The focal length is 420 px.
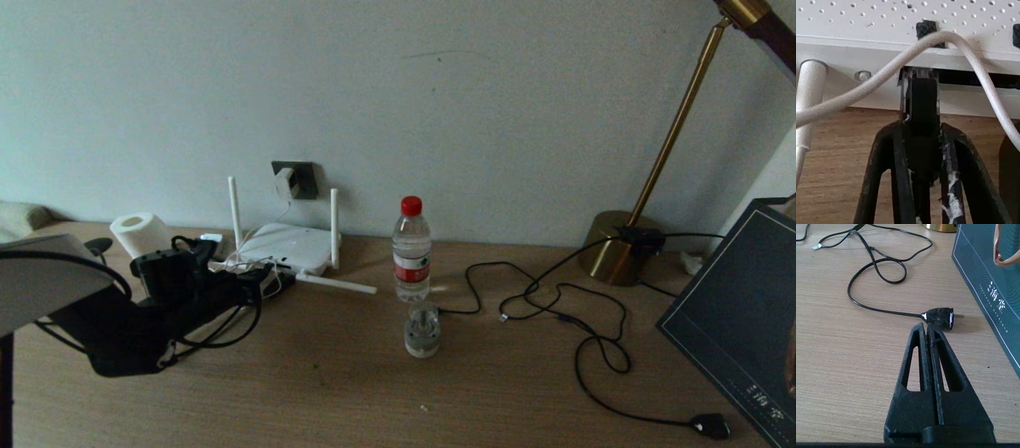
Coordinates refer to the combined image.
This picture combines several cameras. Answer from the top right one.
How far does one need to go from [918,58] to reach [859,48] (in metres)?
0.021

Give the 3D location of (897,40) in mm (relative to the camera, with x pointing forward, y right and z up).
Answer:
(145, -4, 24)

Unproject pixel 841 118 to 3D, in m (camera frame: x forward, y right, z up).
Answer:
(0.169, -0.027, -0.003)

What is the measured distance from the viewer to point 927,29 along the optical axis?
146mm

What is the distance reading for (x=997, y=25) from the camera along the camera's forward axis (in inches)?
6.05

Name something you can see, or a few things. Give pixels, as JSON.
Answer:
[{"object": "ethernet cable", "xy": [920, 102]}]

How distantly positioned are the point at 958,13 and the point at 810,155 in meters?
0.076

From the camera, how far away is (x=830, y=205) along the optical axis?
0.492 feet

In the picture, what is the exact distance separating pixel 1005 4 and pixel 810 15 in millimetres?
70

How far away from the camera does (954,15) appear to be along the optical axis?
0.503ft

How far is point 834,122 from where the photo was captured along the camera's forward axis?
0.168 meters

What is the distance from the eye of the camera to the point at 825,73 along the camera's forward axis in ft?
0.495

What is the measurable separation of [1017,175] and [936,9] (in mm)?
65

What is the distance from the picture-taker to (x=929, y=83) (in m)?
0.133

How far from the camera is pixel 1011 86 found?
0.542 feet
